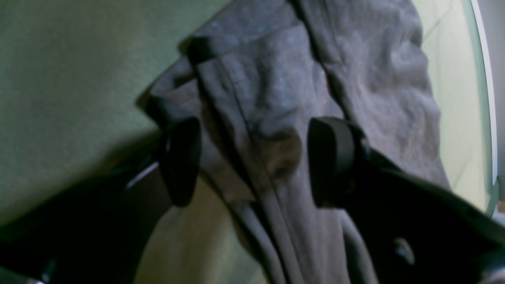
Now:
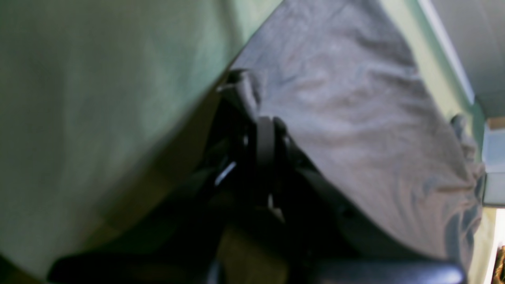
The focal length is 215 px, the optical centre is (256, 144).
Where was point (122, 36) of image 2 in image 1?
[74, 35]
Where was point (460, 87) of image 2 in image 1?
[491, 166]
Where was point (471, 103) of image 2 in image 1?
[495, 184]
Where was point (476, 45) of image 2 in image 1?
out of view
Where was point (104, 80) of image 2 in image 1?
[12, 112]
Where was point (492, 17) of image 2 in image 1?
out of view
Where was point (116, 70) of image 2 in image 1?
[43, 97]
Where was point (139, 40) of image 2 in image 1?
[106, 47]
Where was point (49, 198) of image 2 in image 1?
out of view
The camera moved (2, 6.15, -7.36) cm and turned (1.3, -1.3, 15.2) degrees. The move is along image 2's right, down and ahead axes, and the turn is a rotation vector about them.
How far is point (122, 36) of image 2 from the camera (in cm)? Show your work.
Same point in image 1: (74, 35)
Lens distortion: small
With the camera's turn undone = (74, 35) rotated by (-1.3, 1.3, -15.2) degrees = (63, 92)
Shift in x = 63 - 122 = -59 px
Pixels from centre = 63 - 256 = -193 px
Depth = (focal length * move right - pixels from centre * move ahead) / shift = (215 * 2 - (-193) * (-7.36)) / (-59) = (430 - 1420.48) / (-59) = -990.48 / (-59) = 16.8 cm
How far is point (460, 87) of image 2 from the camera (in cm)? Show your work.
Same point in image 1: (491, 166)
Lens distortion: too large to triangulate
Depth by eye: about 53.5 cm
